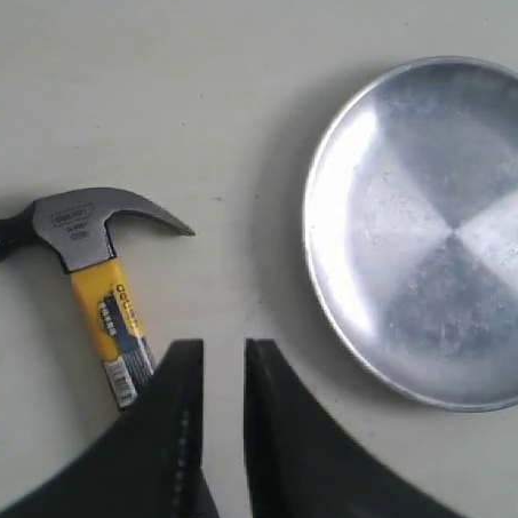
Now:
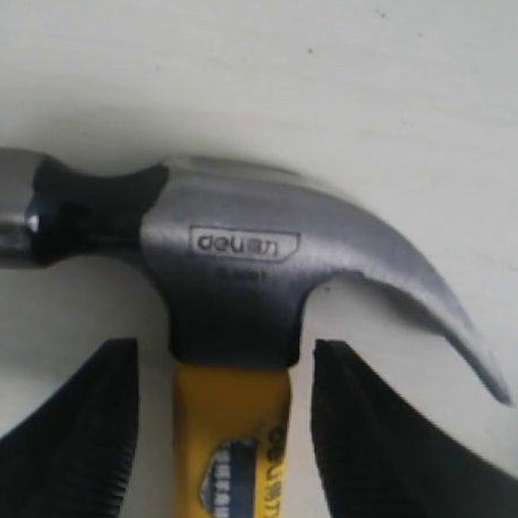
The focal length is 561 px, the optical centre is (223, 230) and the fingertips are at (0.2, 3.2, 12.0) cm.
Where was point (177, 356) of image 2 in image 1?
[67, 271]
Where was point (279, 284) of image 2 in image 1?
[93, 224]
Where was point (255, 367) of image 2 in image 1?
[99, 262]
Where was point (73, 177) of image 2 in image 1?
out of view
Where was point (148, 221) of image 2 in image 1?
[34, 221]
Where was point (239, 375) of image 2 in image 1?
[94, 268]
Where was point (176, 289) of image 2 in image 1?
[55, 243]
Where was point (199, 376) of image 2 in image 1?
[79, 275]
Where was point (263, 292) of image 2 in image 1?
[88, 230]
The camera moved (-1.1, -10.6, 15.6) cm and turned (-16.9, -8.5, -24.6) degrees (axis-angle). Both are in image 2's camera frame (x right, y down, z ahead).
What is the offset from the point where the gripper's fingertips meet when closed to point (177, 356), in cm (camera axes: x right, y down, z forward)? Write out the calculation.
In image 1: (67, 271)
Lens distortion: small
With the camera's turn undone = (67, 271) rotated by (16.9, 8.5, 24.6) degrees = (180, 57)
Shift in y = 57 - 356 = -299 px
Pixels from centre = 57 - 230 = -173 px
Depth = (focal length * move down - pixels from centre * move ahead) / shift = (561 * (-10.6) - (-173) * 15.6) / (-299) = (-5946.6 - (-2698.8)) / (-299) = -3247.8 / (-299) = 10.9 cm
Right of the camera = (x - centre x) * depth / focal length = (177 - 223) * 10.9 / 561 = -0.9 cm
Down from the camera = (y - centre y) * depth / focal length = (356 - 230) * 10.9 / 561 = 2.4 cm
From the fingertips = (right, down, depth) - fingertips = (-0.9, 2.4, 10.9) - (0.2, 3.2, 12.0) = (-1.1, -0.8, -1.1) cm
Between the fingers? maybe
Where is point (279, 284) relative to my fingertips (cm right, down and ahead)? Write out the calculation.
In image 1: (93, 224)
Lens distortion: small
With the camera's turn undone = (93, 224) rotated by (16.9, 8.5, 24.6) degrees = (222, 21)
Shift in y = 21 - 284 = -263 px
Pixels from centre = 21 - 230 = -209 px
Depth = (focal length * move down - pixels from centre * move ahead) / shift = (561 * (-10.6) - (-209) * 15.6) / (-263) = (-5946.6 - (-3260.4)) / (-263) = -2686.2 / (-263) = 10.2 cm
Right of the camera = (x - centre x) * depth / focal length = (279 - 223) * 10.2 / 561 = 1.0 cm
Down from the camera = (y - centre y) * depth / focal length = (284 - 230) * 10.2 / 561 = 1.0 cm
From the fingertips = (right, down, depth) - fingertips = (1.0, 1.0, 10.2) - (0.2, 3.2, 12.0) = (0.8, -2.2, -1.8) cm
Between the fingers? no
